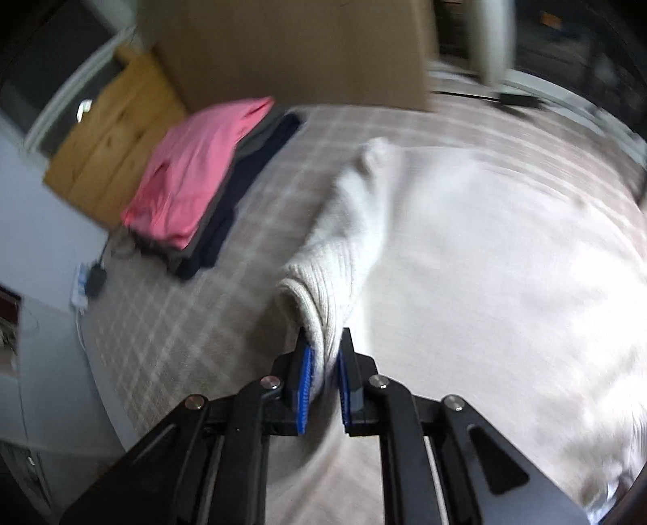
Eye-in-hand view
pixel of the pink garment	(194, 170)
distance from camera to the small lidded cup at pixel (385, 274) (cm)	Can't see any small lidded cup.
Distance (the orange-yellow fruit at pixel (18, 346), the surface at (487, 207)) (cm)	Not in this picture.
camera-to-surface at (166, 291) distance (cm)	26.2
the surface at (220, 248) camera distance (cm)	24.7
camera range to the cream ribbed sweater at pixel (465, 250) (cm)	15.8
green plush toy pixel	No green plush toy visible.
